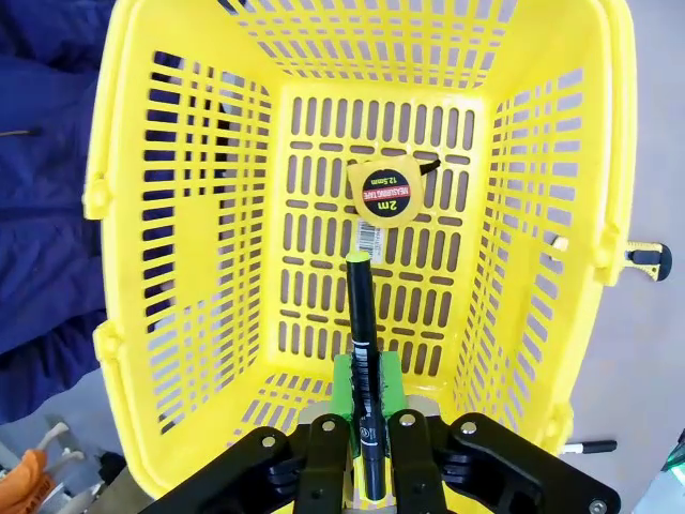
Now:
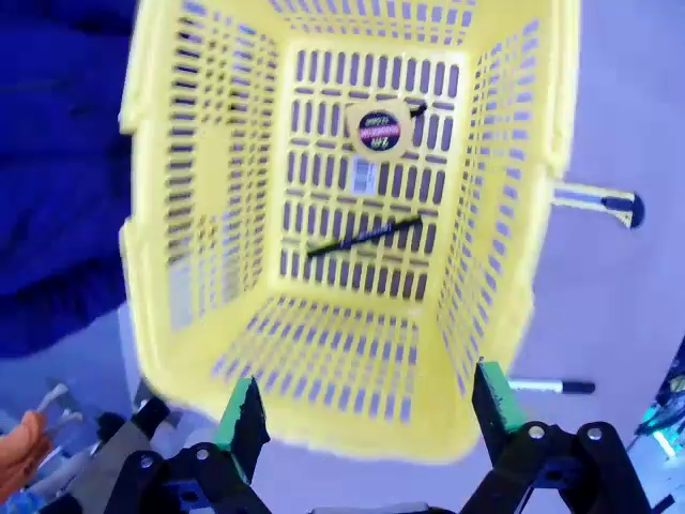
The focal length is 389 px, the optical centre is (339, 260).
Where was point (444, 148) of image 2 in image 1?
[459, 208]
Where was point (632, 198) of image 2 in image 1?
[659, 249]
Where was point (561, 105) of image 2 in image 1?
[619, 189]
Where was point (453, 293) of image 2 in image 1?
[472, 376]
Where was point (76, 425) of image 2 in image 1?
[77, 464]
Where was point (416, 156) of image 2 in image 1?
[428, 219]
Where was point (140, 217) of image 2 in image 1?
[115, 319]
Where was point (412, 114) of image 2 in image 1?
[423, 170]
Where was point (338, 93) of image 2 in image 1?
[339, 147]
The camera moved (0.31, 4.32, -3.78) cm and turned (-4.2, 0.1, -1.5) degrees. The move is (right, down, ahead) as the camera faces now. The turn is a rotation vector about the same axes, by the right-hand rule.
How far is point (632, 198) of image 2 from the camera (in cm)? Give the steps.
Same point in image 1: (659, 249)
Lens distortion: too large to triangulate
Depth ≈ 32.3 cm
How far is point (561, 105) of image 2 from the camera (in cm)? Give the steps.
Same point in image 1: (619, 189)
Lens distortion: too large to triangulate
Depth ≈ 16.4 cm
